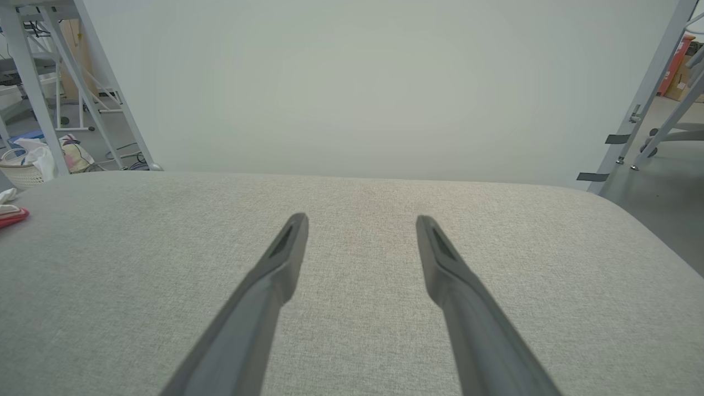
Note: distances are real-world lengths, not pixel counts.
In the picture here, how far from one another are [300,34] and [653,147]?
1792 millimetres

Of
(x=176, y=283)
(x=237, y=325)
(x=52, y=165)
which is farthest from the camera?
(x=52, y=165)

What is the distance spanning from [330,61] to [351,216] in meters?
0.367

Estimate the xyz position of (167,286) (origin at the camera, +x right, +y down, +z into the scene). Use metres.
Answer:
(-0.186, 0.090, 0.272)

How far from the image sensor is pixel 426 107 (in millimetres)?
582

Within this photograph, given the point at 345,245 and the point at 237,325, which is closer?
the point at 237,325

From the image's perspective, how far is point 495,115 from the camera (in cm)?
57.0

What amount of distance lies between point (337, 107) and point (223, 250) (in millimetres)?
418

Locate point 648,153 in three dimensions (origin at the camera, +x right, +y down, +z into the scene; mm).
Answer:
(1535, -231, 1335)

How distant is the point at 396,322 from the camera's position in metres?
0.236

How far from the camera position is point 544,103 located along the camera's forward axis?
0.541 m

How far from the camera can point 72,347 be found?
22.2 centimetres

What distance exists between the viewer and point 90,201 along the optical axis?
416 mm

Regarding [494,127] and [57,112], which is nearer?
[494,127]

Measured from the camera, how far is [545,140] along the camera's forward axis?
583 millimetres

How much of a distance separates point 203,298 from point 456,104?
561mm

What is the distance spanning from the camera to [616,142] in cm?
56.1

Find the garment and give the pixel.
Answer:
(10, 216)
